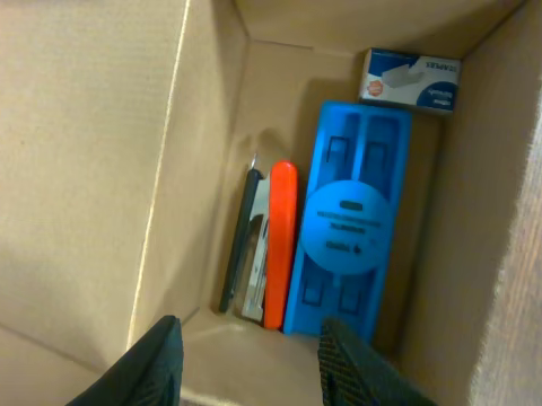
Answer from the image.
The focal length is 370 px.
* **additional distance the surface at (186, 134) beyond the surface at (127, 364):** 103 mm
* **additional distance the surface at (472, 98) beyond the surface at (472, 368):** 52 mm
